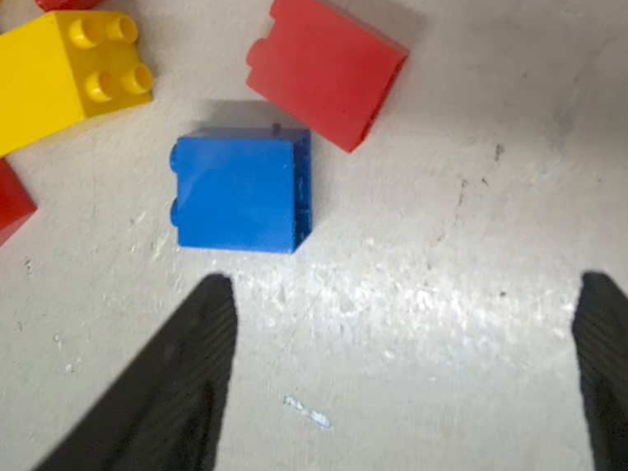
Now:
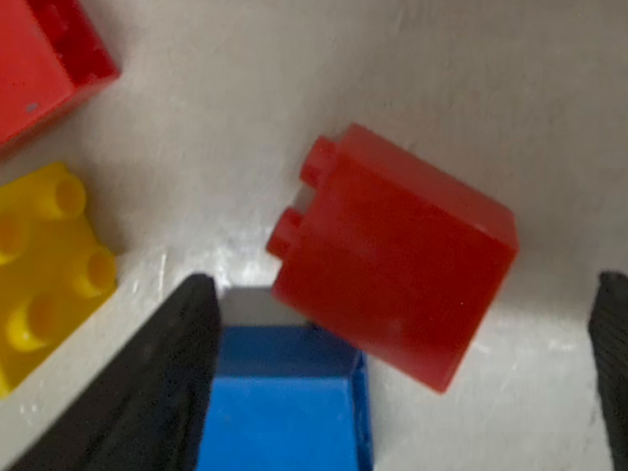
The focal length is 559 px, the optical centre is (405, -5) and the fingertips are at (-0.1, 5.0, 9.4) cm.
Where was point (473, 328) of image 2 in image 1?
[375, 112]
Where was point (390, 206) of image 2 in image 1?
[322, 29]
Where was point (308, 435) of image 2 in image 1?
[262, 179]
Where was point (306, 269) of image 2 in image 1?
[268, 72]
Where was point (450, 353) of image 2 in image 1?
[358, 127]
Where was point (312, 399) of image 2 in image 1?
[266, 154]
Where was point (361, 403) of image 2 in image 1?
[303, 171]
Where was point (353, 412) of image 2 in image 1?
[294, 167]
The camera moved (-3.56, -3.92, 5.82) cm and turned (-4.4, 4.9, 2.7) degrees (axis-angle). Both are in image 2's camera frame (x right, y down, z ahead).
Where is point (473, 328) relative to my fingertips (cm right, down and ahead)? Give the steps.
In image 1: (375, 112)
Lens distortion: small
With the camera's turn undone = (375, 112) rotated by (4.4, -4.9, -2.7) degrees = (332, 71)
Disparity in y = 71 - 328 = -257 px
Pixels from centre = 71 - (-5) = 76 px
Depth = (focal length * move down - pixels from centre * move ahead) / disparity = (559 * (-3.92) - 76 * 5.82) / (-257) = (-2191.28 - 442.32) / (-257) = -2633.6 / (-257) = 10.2 cm
Right of the camera: about 1.2 cm
Down from the camera: about 5.7 cm
Offset = (right, down, depth) - fingertips = (1.2, 5.7, 10.2) - (-0.1, 5.0, 9.4) = (1.3, 0.7, 0.8) cm
If I closed now, would that point be between the fingertips? yes
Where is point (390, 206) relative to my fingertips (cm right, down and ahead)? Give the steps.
In image 1: (322, 29)
Lens distortion: small
With the camera's turn undone = (322, 29) rotated by (4.4, -4.9, -2.7) degrees = (273, -9)
Disparity in y = -9 - 206 = -215 px
Pixels from centre = -9 - (-5) = -4 px
Depth = (focal length * move down - pixels from centre * move ahead) / disparity = (559 * (-3.92) - (-4) * 5.82) / (-215) = (-2191.28 - (-23.28)) / (-215) = -2168 / (-215) = 10.1 cm
Right of the camera: about -0.3 cm
Down from the camera: about 3.6 cm
Offset = (right, down, depth) - fingertips = (-0.3, 3.6, 10.1) - (-0.1, 5.0, 9.4) = (-0.2, -1.4, 0.7) cm
If I closed now, would that point be between the fingertips? maybe
